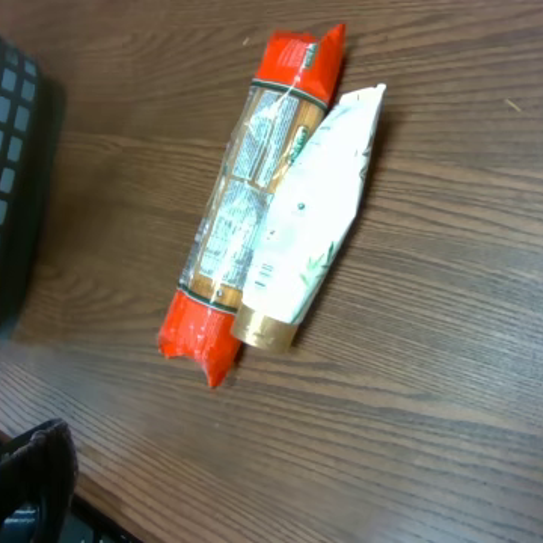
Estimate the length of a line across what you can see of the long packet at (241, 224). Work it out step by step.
Physical size: about 27.3 cm
Endpoints: (193, 358), (310, 37)
Size in pixels = sqrt((310 - 193)^2 + (358 - 37)^2) = 342 px
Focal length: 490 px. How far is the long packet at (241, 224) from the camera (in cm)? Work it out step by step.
Depth = focal length * physical size / size in pixels = 490 * 27.3 / 342 = 39.1 cm
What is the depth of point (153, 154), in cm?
51.5
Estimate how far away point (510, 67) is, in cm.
35.1
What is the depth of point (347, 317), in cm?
37.7
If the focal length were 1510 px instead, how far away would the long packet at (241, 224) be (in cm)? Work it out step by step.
Depth = focal length * physical size / size in pixels = 1510 * 27.3 / 342 = 120.5 cm
